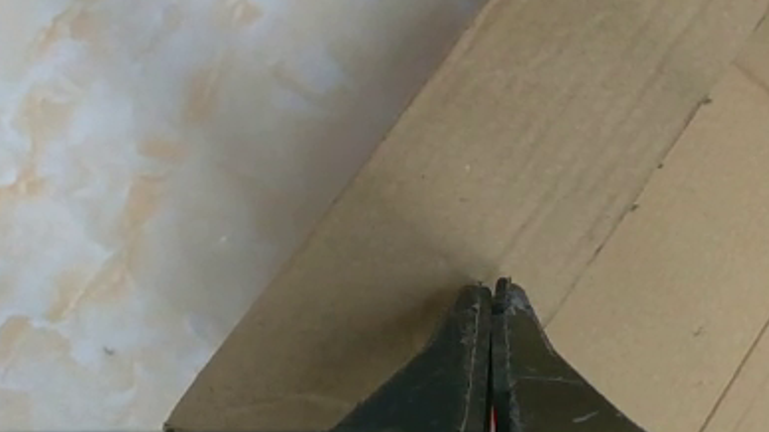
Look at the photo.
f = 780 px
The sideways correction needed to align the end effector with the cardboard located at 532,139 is 8 mm to the right.
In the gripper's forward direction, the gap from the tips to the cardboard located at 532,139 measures 28 mm.
